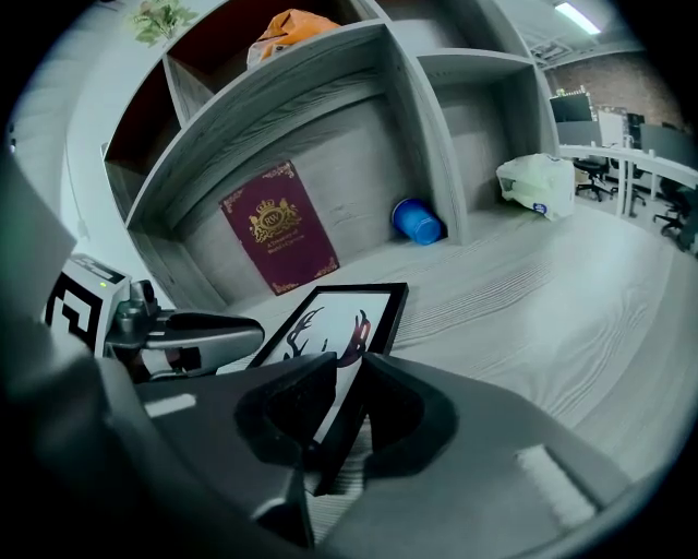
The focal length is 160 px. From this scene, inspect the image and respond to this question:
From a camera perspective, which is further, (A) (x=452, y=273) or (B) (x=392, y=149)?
(B) (x=392, y=149)

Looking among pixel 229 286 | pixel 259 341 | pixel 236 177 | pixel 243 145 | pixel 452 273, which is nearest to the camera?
pixel 259 341

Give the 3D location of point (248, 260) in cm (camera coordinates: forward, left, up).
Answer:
(37.6, 25.2, 3.8)

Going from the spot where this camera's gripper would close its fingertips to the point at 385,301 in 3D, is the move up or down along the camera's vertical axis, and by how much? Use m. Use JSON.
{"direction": "up", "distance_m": 0.023}

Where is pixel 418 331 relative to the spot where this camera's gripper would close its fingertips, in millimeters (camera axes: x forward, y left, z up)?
(38, -73, 0)

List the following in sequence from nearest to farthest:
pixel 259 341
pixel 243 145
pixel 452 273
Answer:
pixel 259 341, pixel 452 273, pixel 243 145

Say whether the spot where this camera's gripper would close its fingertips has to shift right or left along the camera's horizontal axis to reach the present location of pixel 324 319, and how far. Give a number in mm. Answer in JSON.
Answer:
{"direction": "left", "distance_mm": 23}

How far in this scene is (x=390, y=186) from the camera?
0.297 m

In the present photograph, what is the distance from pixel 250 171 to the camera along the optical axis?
0.277 metres

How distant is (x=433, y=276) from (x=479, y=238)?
0.115 meters

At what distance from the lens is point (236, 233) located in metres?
0.275

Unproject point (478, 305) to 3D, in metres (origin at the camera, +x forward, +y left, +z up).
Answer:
(0.134, -0.125, -0.029)

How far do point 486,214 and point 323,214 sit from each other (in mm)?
338

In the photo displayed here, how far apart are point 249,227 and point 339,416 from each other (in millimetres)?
315

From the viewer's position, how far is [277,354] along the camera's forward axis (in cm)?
17.9

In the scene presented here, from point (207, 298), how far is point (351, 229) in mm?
447

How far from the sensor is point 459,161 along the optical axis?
262 millimetres

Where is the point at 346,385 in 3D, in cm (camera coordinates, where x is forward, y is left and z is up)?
(12.0, 0.2, -9.0)

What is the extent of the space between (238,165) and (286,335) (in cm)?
34.2

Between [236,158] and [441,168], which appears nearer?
[441,168]

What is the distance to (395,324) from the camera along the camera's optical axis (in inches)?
6.00

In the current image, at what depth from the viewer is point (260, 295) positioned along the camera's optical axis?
39.7 centimetres

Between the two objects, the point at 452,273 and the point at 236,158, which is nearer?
the point at 452,273

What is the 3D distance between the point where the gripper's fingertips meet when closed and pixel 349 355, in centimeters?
4.2

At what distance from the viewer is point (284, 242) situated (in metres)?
0.295

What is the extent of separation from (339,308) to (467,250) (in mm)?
199

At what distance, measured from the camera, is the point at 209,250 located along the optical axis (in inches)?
14.21
